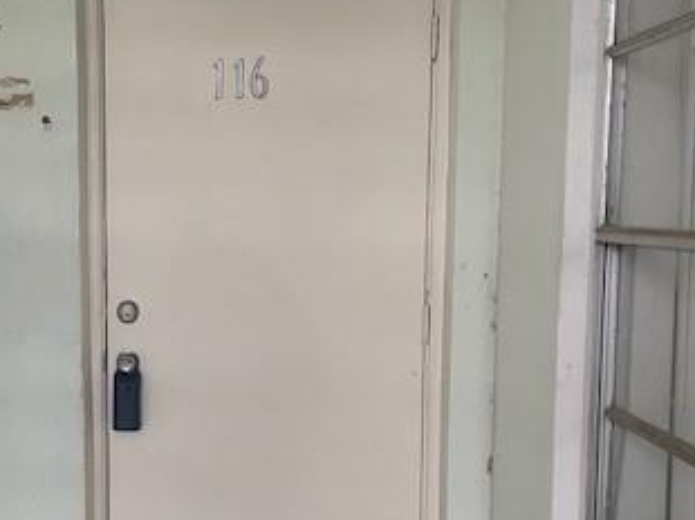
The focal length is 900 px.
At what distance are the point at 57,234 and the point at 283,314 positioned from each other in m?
0.59

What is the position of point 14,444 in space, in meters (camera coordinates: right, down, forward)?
(-0.81, 0.45, 2.10)

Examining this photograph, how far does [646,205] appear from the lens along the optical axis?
1.77 meters

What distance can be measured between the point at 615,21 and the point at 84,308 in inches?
51.5

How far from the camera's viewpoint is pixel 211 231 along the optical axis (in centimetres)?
224

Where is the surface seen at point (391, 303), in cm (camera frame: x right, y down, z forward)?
(11, 11, 231)

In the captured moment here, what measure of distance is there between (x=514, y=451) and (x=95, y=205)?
116 cm

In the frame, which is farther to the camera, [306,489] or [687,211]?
[306,489]

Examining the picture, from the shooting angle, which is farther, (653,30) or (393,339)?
(393,339)

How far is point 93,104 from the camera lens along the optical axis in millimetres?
2168

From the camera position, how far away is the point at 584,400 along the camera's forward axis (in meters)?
1.88

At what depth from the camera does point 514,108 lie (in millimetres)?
2175

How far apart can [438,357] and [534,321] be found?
1.21 ft

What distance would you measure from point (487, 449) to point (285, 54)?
1.09 m

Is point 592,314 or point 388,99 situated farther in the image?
point 388,99

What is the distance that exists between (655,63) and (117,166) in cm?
121

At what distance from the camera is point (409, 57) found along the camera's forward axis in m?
2.30

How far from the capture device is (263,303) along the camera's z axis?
226cm

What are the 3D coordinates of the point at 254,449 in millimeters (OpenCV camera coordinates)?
(-237, 484, 2275)

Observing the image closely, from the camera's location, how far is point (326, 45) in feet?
7.43

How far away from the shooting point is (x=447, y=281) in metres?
2.28
